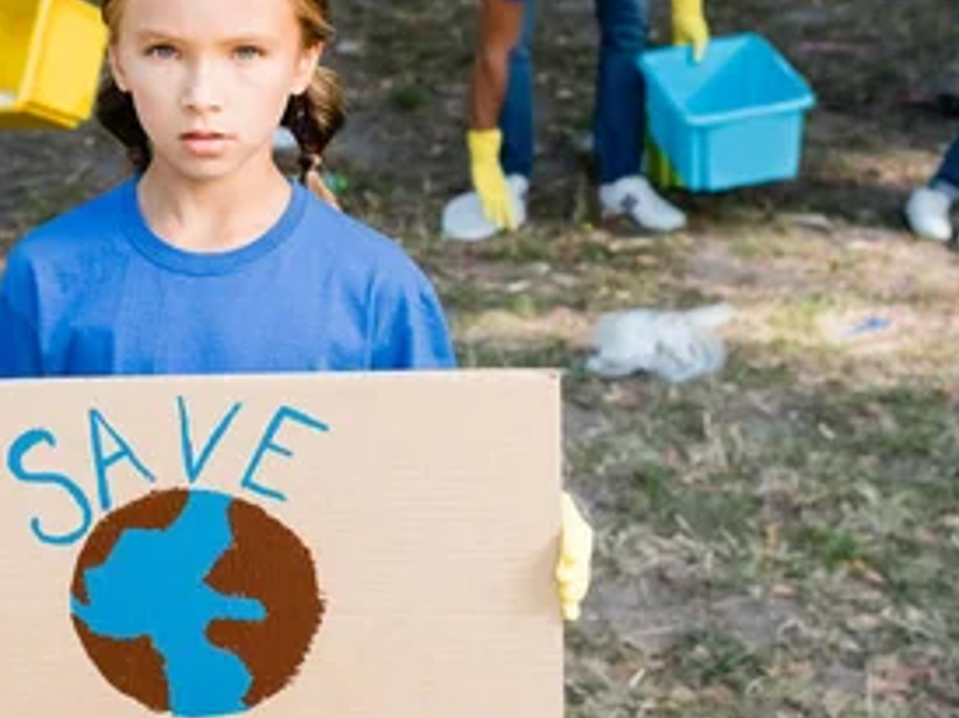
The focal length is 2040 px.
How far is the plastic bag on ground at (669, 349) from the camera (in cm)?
502.7
